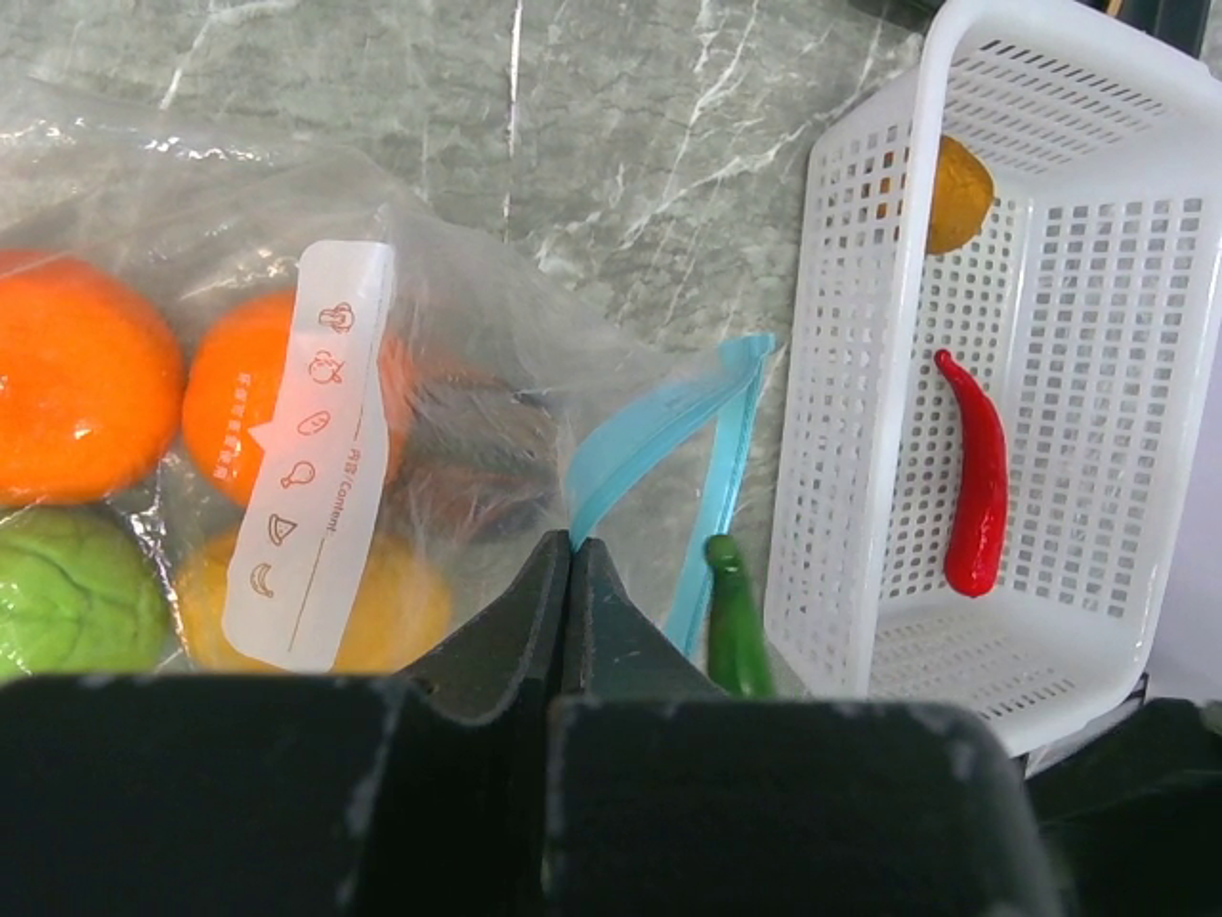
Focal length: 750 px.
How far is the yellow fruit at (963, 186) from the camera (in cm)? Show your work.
Actual size ≈ 4.9 cm
Endpoints: (955, 249), (969, 150)
Size in the image = √((969 − 955)² + (249 − 150)²) = 100 px
Depth = focal length × actual size ÷ size in the image = 750 × 4.9 ÷ 100 = 36.8 cm
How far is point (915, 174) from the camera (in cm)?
28.5
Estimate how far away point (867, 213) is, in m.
0.329
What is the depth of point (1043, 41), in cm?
31.1
